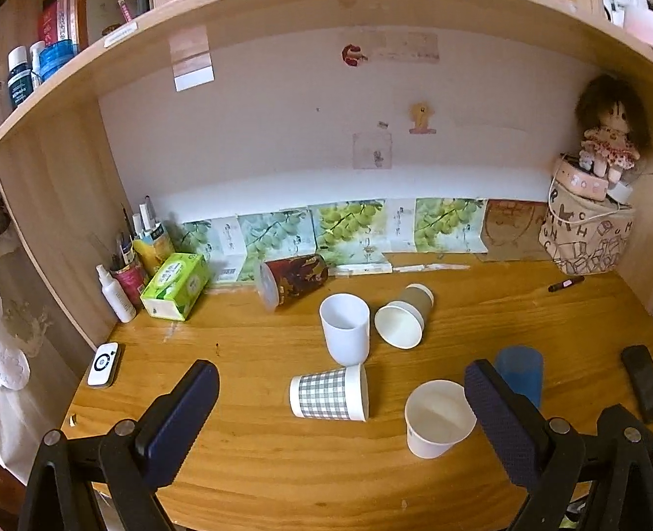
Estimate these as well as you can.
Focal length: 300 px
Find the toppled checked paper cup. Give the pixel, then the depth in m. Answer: (329, 393), 0.311 meters
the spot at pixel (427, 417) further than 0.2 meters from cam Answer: Yes.
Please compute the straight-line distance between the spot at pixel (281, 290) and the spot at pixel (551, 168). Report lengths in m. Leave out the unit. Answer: 0.607
